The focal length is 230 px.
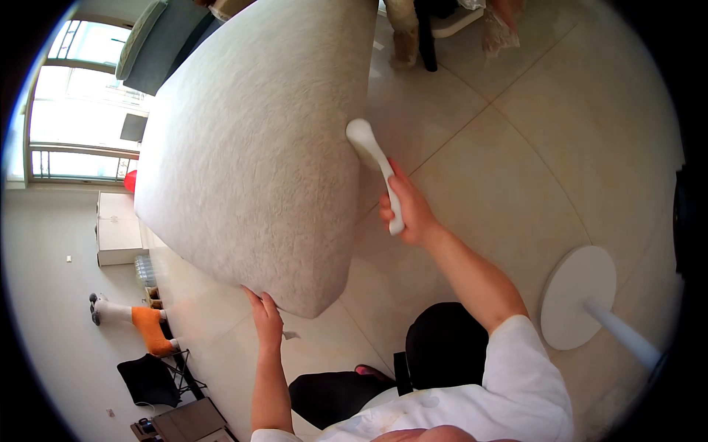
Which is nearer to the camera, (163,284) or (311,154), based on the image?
(311,154)

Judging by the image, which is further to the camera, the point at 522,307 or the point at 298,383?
the point at 298,383

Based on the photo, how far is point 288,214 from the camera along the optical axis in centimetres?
34.7

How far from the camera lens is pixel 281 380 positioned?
351mm

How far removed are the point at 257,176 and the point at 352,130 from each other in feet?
0.573

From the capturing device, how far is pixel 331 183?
35.5 centimetres

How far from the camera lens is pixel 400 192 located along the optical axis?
343 mm

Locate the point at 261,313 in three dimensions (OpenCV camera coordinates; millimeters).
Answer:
(-164, 177, 389)

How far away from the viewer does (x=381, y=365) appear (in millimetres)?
676

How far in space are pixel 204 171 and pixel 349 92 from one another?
350mm

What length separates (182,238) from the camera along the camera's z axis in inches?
19.52

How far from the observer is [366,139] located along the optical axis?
1.118 feet

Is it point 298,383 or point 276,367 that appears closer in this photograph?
point 276,367

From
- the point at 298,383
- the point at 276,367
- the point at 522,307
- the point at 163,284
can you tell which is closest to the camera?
the point at 522,307

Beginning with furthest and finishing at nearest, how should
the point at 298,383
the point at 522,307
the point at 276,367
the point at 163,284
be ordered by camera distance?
the point at 163,284 → the point at 298,383 → the point at 276,367 → the point at 522,307

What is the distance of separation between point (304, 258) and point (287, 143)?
0.187m

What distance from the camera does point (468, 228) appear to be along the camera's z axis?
607 mm

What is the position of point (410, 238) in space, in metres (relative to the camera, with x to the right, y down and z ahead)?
(0.102, 0.026, 0.353)

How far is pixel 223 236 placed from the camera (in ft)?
1.329

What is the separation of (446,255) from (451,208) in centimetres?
35.0

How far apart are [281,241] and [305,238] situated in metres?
0.042

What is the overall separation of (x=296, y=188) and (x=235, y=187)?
0.438ft

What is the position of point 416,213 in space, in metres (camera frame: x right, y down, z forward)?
(0.107, -0.013, 0.332)
